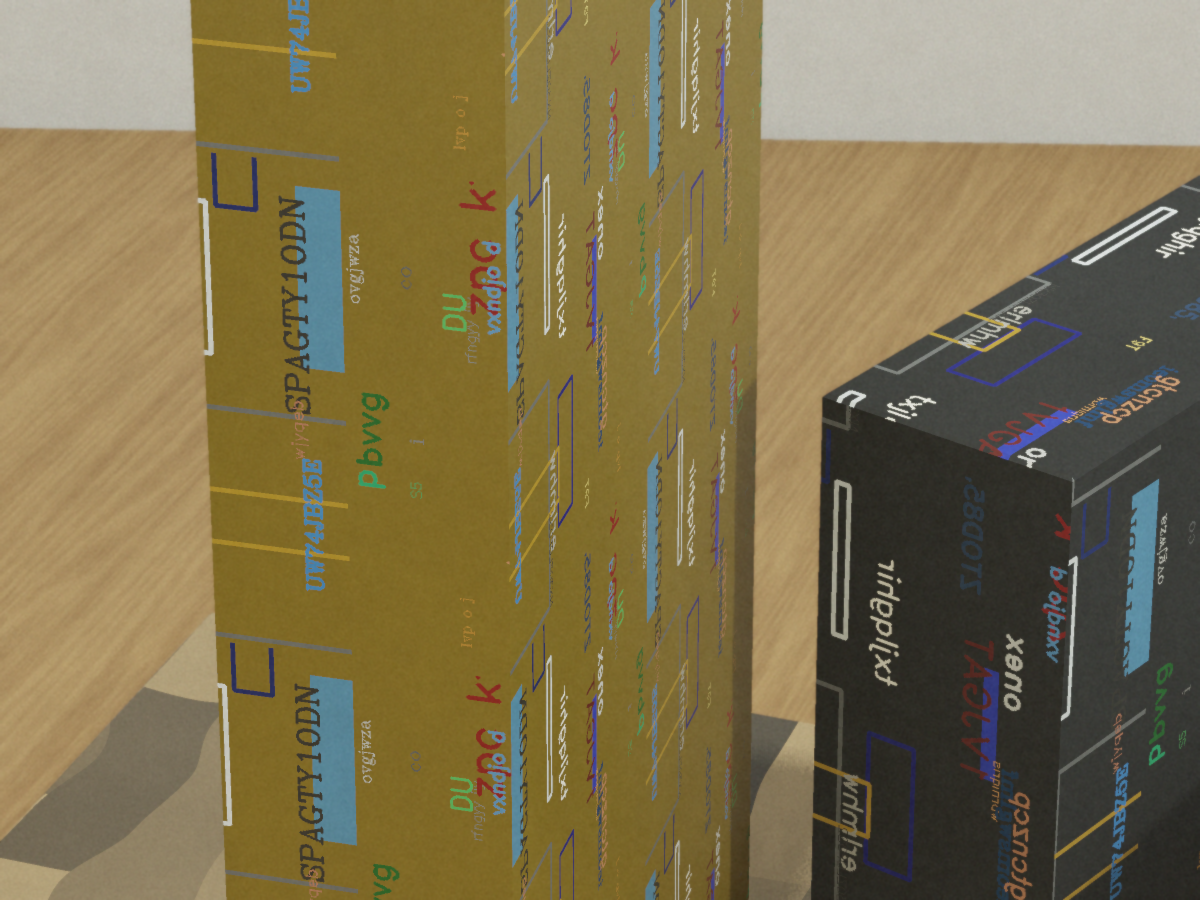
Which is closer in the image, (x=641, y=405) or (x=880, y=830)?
(x=641, y=405)

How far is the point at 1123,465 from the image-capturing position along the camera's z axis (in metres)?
1.003

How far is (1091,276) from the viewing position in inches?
42.25

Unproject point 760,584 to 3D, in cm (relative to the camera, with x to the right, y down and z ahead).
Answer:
(9.5, 8.0, 291.4)

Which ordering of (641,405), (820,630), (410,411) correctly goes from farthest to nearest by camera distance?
(820,630), (641,405), (410,411)

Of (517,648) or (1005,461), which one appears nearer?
(517,648)

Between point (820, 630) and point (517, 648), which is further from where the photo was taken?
point (820, 630)

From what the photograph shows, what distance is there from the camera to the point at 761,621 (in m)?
2.873

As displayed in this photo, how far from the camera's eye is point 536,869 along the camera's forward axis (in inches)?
36.26

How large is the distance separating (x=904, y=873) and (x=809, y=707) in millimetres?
1729

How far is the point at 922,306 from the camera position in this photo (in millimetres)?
3258

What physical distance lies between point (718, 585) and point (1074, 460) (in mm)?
92

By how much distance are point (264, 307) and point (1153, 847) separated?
288 mm

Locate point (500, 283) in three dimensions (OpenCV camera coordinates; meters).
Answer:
(-0.017, -0.029, 0.850)

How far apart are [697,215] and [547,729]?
124 millimetres

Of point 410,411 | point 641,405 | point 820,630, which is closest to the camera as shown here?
point 410,411

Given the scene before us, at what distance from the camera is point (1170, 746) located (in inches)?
41.55

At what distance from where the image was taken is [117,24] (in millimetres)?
3486

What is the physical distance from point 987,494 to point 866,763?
0.079 m

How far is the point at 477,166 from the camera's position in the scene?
841 mm

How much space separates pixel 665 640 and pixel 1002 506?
0.074m

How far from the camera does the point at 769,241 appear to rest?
10.992 ft

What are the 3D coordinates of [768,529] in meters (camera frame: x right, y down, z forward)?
(0.102, 0.048, 2.976)
